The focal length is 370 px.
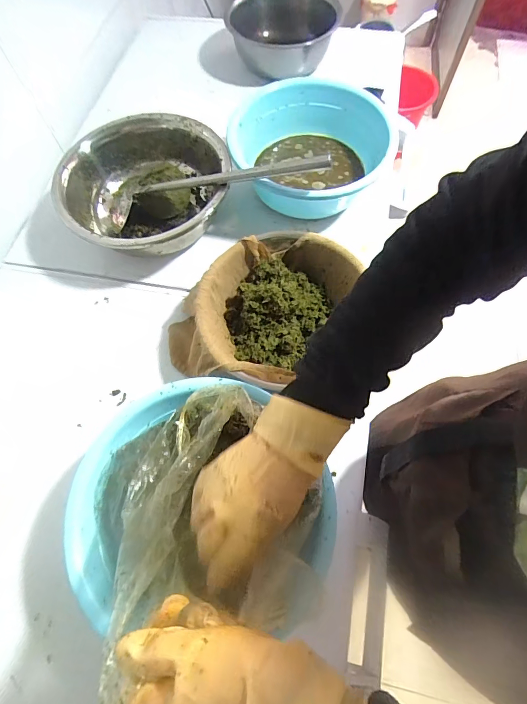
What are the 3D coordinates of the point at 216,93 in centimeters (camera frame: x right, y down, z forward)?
(-13.8, -75.9, 108.0)

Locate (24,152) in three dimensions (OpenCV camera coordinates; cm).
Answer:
(-61.0, -50.9, 94.0)

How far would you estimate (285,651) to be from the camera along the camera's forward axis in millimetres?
274

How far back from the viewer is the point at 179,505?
462mm

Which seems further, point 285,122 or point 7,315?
point 285,122

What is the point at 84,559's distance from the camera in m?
0.458

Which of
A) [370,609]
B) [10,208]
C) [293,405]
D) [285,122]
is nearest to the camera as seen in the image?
[293,405]

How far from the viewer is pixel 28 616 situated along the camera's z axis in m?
0.530

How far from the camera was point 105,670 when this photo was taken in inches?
11.29

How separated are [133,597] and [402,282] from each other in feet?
1.253

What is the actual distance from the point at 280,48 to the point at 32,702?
1328 millimetres

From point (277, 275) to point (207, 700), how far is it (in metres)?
0.566

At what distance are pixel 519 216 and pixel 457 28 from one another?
251.6 cm

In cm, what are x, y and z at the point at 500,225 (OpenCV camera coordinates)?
(19.2, -10.2, 29.7)

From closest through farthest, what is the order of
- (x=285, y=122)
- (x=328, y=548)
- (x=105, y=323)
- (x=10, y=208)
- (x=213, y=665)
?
(x=213, y=665)
(x=328, y=548)
(x=105, y=323)
(x=285, y=122)
(x=10, y=208)

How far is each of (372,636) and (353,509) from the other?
0.183 meters

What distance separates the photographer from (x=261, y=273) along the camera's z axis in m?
0.662

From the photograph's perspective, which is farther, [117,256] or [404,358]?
[117,256]

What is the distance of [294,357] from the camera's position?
0.659 meters

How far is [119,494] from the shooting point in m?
0.486

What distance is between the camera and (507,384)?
0.426 m

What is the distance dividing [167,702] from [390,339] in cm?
34.5

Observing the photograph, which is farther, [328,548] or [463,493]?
[328,548]
